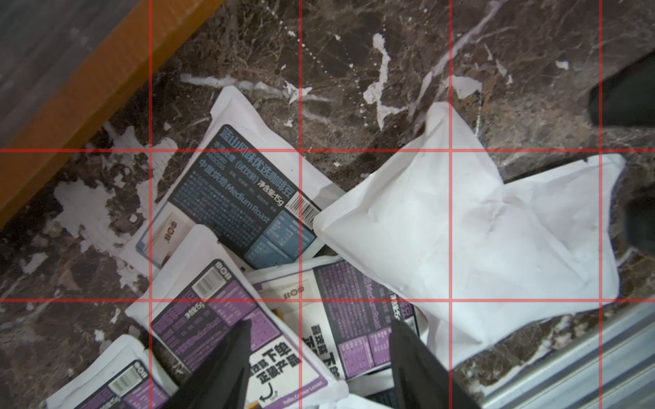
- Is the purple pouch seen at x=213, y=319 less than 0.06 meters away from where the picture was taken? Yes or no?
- No.
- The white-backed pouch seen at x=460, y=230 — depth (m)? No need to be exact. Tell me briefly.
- It's about 0.13 meters away.
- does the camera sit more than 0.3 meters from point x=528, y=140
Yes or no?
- No.
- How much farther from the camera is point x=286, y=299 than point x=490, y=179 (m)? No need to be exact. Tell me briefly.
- Roughly 0.02 meters.
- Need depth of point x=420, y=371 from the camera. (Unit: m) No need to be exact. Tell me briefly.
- 0.08 meters or so.
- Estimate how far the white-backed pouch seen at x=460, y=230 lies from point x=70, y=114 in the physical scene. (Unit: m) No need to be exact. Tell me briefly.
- That's roughly 0.21 meters.
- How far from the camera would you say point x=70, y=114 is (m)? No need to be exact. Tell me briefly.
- Somewhere near 0.11 meters.
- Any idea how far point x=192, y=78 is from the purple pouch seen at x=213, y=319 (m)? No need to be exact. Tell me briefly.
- Somewhere around 0.13 meters.
